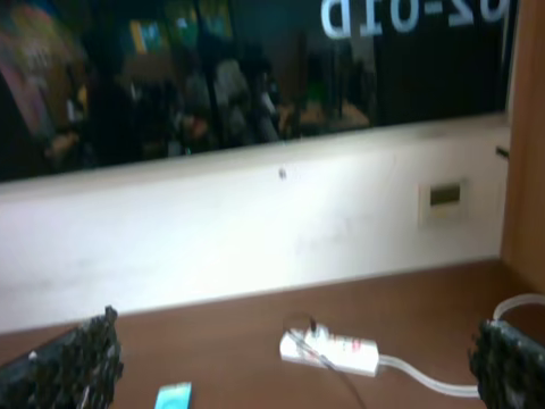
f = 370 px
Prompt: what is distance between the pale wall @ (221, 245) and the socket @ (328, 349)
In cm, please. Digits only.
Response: 36.9

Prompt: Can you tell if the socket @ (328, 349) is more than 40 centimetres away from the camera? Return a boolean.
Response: True

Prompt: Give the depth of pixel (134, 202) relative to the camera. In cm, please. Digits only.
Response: 90.0

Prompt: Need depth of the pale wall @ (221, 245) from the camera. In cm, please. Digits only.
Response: 95.4

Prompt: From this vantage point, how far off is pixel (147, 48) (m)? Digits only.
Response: 0.773

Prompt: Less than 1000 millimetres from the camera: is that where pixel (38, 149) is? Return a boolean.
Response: True

